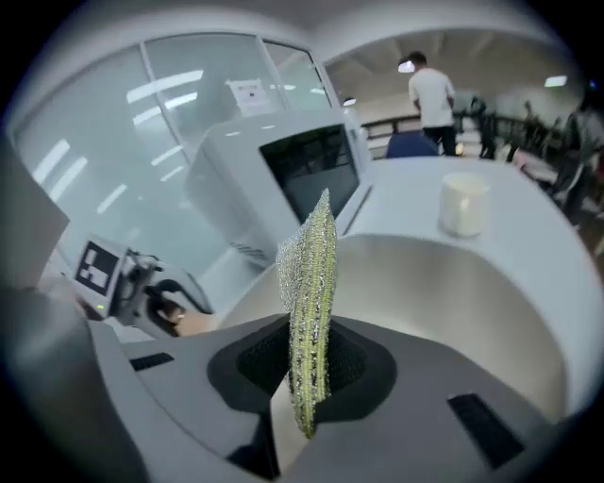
Query: I'd like the distance from the camera to pixel (356, 169). [cm] Just the number.
Result: 33.3
Query: Estimate the true distance between pixel (305, 180) and pixel (356, 169). [cm] Just the number.
Result: 21.0
Query: For the log: distance between pixel (354, 122) and pixel (253, 297), in cm? Just the number.
Result: 44.4
Query: Please report the distance between the lens and pixel (354, 122). [cm] Just the number.
Result: 29.4
Query: Depth to pixel (305, 180), please. [cm] Just the number.
Result: 20.0
Query: Tell me the distance between the camera and pixel (253, 297). [cm] Just the number.
Result: 16.4
Query: I need the actual distance from pixel (405, 232) to pixel (345, 297), not the on-screen one. [cm] Just the number.
Result: 17.9
